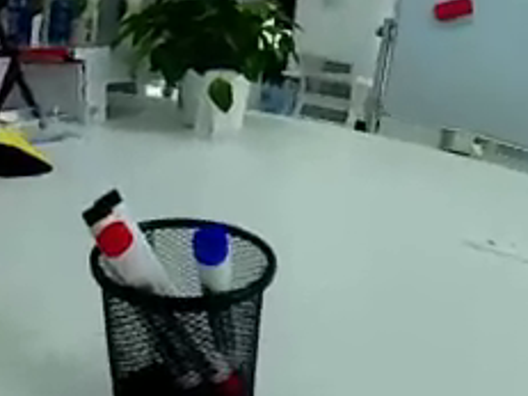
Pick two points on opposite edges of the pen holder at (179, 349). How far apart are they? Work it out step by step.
Real span ≈ 7.0 cm
Edge pixels: (106, 338), (257, 338)
Span in pixels = 257 - 106 = 151 px
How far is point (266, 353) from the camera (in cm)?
32.1
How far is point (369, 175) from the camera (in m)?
0.791
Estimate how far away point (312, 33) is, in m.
5.089
